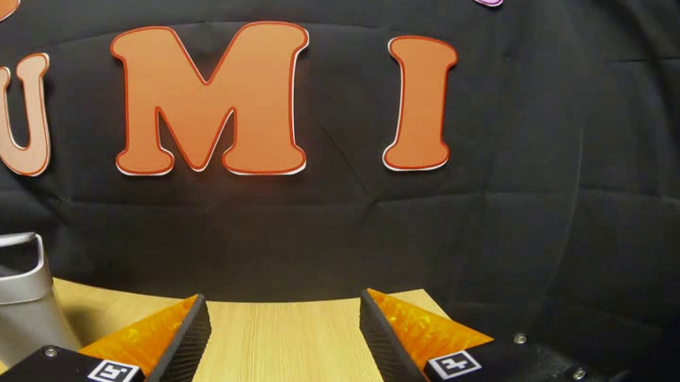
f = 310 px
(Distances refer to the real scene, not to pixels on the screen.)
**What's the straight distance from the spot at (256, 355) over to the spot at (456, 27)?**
1.024 m

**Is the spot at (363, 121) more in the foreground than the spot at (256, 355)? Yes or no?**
no

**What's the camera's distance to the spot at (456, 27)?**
0.709 m

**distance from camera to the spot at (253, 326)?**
0.627 m

